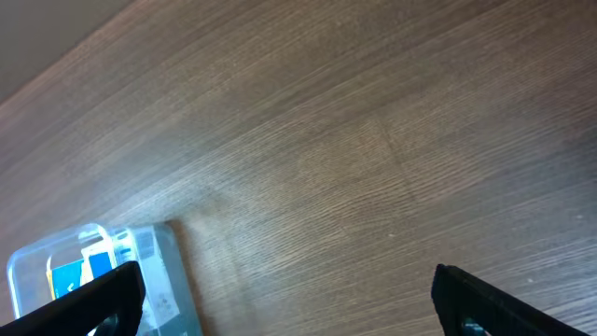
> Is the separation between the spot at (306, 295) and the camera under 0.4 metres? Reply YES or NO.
YES.
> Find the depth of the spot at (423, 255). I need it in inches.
The camera is 11.2 inches from the spot at (423, 255).
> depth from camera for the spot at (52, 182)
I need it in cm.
Looks like 41.5 centimetres.
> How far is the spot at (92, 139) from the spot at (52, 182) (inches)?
Estimated: 3.5 inches.
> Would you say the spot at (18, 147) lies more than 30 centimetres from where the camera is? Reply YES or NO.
YES.
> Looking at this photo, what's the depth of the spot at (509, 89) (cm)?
The camera is 27.4 centimetres from the spot at (509, 89).
